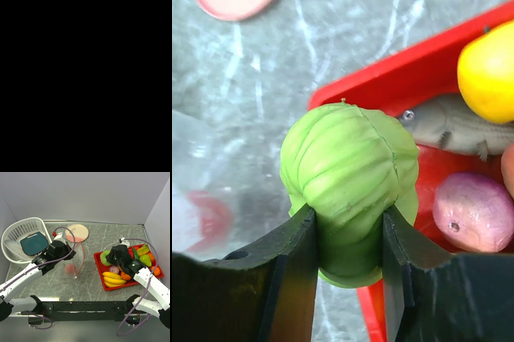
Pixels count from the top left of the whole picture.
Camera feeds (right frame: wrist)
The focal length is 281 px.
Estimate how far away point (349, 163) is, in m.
0.117
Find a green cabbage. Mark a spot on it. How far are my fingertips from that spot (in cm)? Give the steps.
Where the fingertips would meet: at (351, 204), depth ≈ 14.9 cm
Green cabbage: at (349, 164), depth ≈ 11.7 cm
Forward = object depth - fingertip depth = 11.7 - 14.9 = -3.2 cm
Right of the fingertips ≈ 0.0 cm
Down from the fingertips ≈ -2.1 cm
Total distance = √(forward² + right² + down²) = √((-3.2)² + 0.0² + (-2.1)²) = 3.8 cm
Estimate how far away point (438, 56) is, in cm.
24.5
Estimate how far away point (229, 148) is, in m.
0.420
